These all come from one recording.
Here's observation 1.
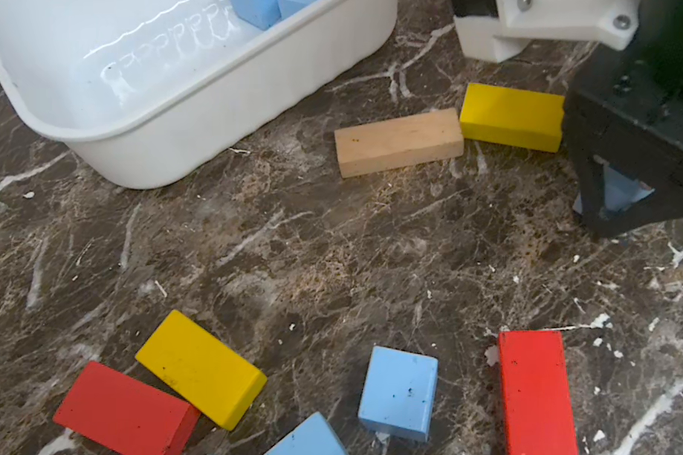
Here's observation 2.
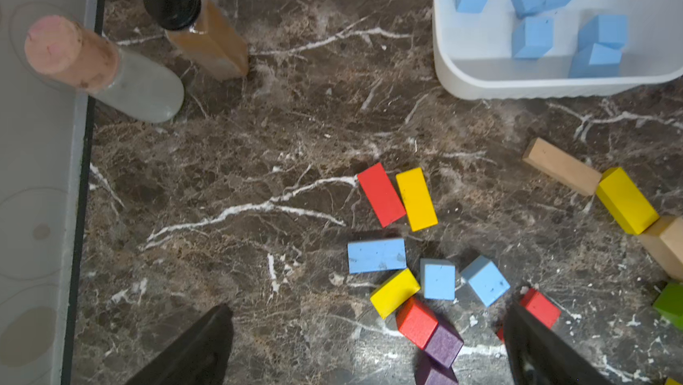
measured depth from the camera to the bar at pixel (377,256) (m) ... 0.284
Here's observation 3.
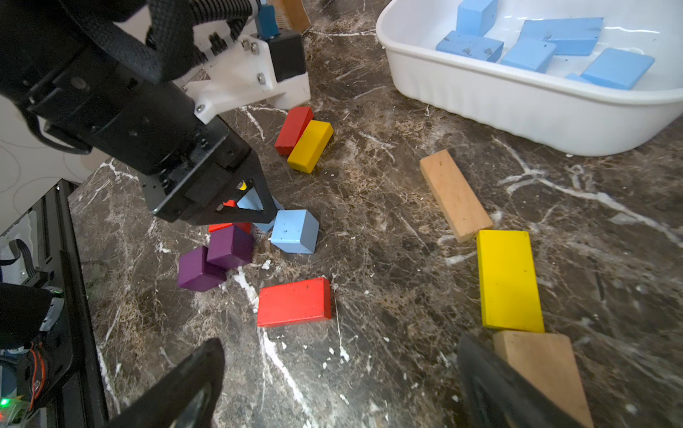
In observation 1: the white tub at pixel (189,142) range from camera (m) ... 0.286
